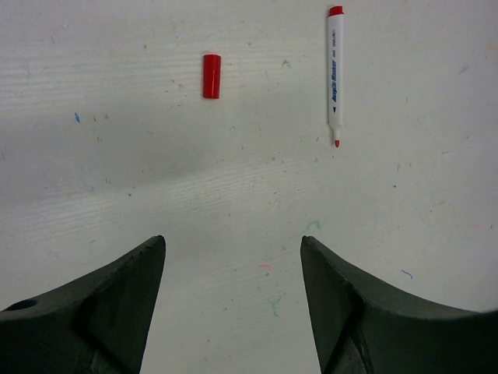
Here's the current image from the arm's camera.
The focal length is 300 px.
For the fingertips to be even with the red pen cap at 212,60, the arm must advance 5.2 inches.
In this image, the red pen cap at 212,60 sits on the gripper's left.
